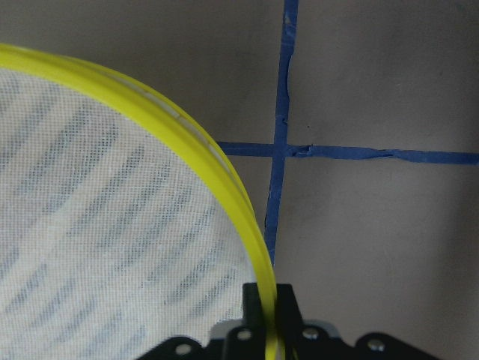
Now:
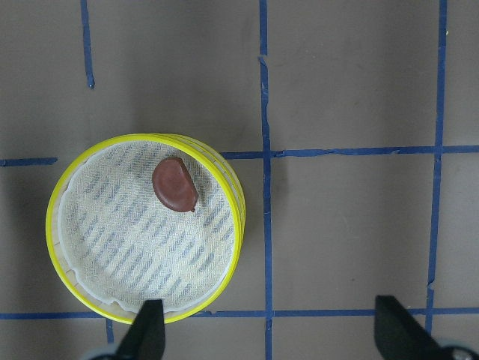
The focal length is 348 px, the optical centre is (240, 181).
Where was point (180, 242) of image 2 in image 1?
[110, 334]
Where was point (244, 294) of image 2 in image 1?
out of view
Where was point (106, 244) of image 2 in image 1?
out of view
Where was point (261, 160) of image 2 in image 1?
[269, 159]
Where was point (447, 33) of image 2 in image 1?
out of view
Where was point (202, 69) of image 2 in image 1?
out of view
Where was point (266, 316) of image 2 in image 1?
out of view
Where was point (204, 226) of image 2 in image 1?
[164, 303]
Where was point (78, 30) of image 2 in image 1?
out of view
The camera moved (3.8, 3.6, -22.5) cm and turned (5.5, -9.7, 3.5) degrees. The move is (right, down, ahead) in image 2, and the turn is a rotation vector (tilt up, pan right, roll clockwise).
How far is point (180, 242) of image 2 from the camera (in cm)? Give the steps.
In image 1: (110, 334)
Lens distortion: small
Corrected for the turn = (110, 334) rotated by (-5.5, 9.7, -3.5) degrees = (180, 374)
Disparity in y = 374 - 242 = 132 px
Pixels from centre = 374 - 181 = 193 px
Depth = (focal length · move down - pixels from centre · move ahead) / disparity = (348 · 3.6 - 193 · (-22.5)) / 132 = (1252.8 - (-4342.5)) / 132 = 5595.3 / 132 = 42.4 cm
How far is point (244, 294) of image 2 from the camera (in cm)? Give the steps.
In image 1: out of view, so can't triangulate
Depth by eye ≈ 51.8 cm
